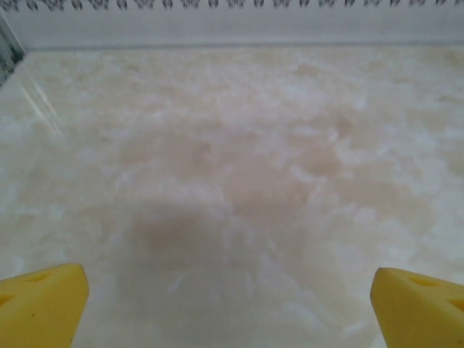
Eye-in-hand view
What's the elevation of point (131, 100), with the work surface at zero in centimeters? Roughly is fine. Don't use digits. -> zero centimetres
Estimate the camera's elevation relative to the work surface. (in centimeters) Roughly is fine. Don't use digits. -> twenty centimetres
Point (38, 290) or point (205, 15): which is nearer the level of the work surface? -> point (205, 15)
